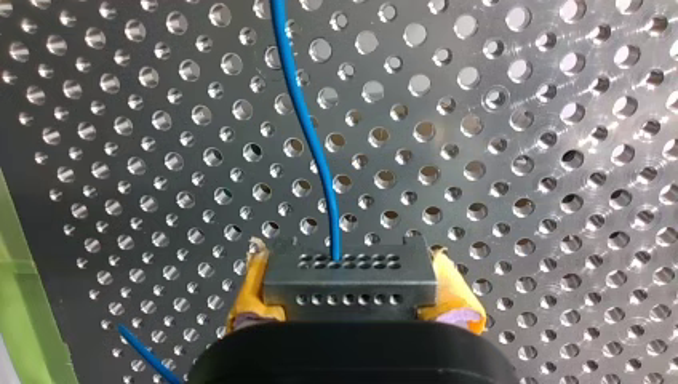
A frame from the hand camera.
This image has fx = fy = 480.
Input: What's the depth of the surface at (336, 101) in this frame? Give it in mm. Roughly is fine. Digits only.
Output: 213
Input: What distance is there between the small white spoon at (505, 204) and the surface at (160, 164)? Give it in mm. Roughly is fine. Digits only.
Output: Not found.
